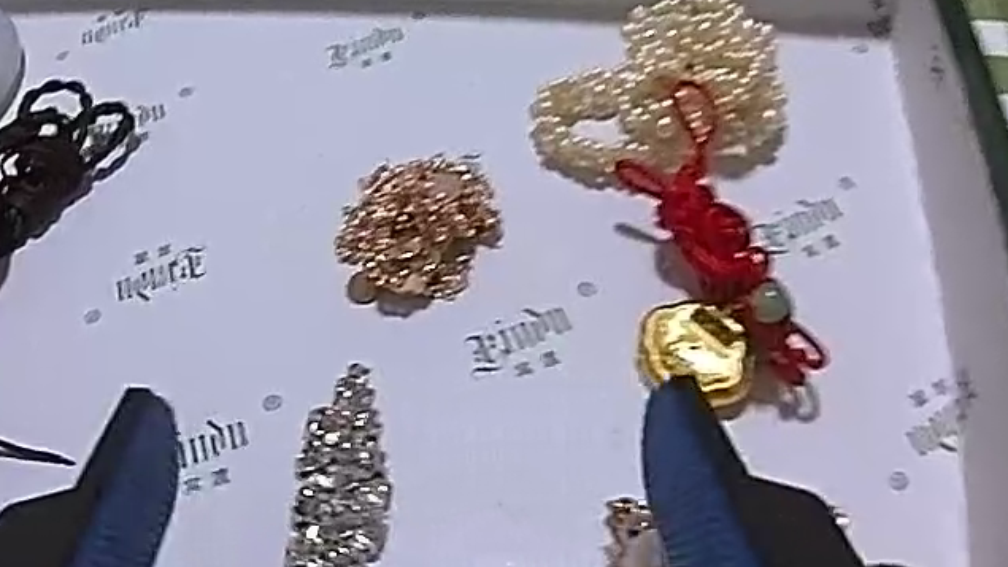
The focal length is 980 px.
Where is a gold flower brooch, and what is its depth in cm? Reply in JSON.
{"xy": [418, 223], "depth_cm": 18.1}
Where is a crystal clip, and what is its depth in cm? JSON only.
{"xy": [332, 507], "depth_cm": 14.8}
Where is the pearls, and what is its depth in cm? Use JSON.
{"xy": [656, 80], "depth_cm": 18.3}
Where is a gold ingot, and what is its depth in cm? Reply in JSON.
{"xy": [697, 339], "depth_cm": 15.3}
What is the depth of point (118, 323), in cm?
17.9
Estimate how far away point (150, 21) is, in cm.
24.9
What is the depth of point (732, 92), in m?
0.178
